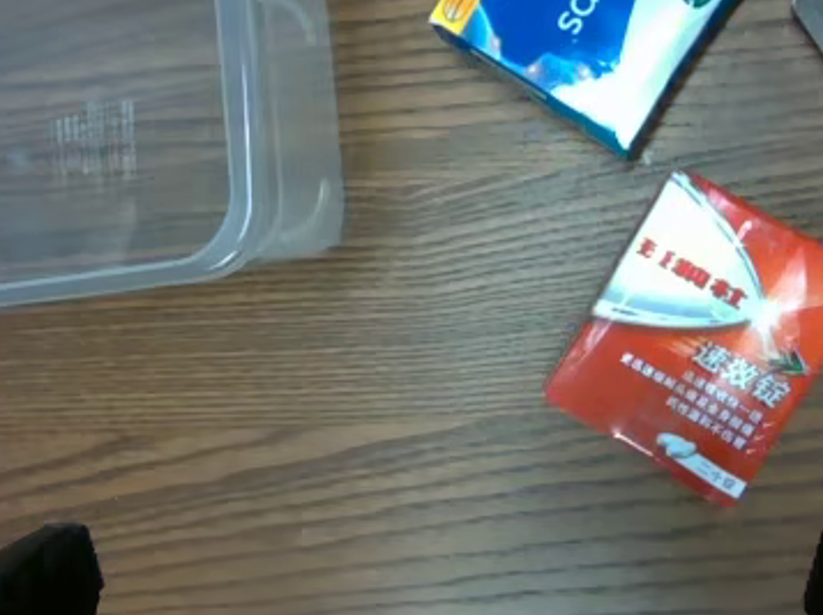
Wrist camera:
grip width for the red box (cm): 6.8
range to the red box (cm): 23.2
